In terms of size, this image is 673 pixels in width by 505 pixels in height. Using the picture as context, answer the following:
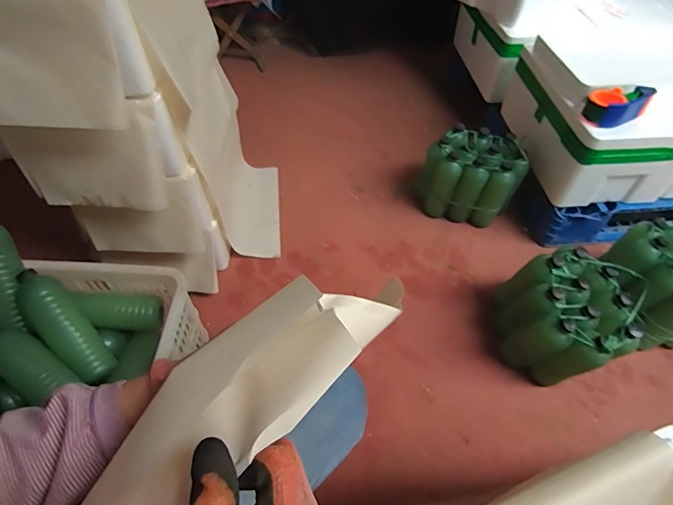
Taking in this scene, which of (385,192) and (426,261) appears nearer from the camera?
(426,261)

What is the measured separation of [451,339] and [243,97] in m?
1.18

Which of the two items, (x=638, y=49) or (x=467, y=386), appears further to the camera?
(x=638, y=49)

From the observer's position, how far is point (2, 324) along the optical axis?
71.0 centimetres

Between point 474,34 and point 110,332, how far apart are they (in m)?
1.48

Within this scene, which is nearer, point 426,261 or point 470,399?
point 470,399

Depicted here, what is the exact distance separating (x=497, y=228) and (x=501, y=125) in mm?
392

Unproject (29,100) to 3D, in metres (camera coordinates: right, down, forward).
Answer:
(-0.475, -0.234, 0.633)

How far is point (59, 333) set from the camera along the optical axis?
72.5cm

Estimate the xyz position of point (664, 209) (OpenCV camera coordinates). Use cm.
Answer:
(89.1, -11.6, 111.6)

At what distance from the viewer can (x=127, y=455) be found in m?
0.27

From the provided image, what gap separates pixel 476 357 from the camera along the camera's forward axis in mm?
987

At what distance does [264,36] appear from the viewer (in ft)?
6.17

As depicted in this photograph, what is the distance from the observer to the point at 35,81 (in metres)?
0.62

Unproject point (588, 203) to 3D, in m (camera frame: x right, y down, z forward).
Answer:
(0.675, -0.131, 1.097)

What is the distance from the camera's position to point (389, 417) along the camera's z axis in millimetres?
920

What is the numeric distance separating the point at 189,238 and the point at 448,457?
2.437 ft

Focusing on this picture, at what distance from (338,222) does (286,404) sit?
105.2 centimetres

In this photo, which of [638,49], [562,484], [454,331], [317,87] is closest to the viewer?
[562,484]

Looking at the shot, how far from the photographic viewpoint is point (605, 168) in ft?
3.32

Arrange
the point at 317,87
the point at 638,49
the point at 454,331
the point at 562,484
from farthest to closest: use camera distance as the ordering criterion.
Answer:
the point at 317,87, the point at 638,49, the point at 454,331, the point at 562,484

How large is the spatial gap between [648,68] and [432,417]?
107.2 centimetres

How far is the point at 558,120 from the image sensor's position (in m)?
1.07
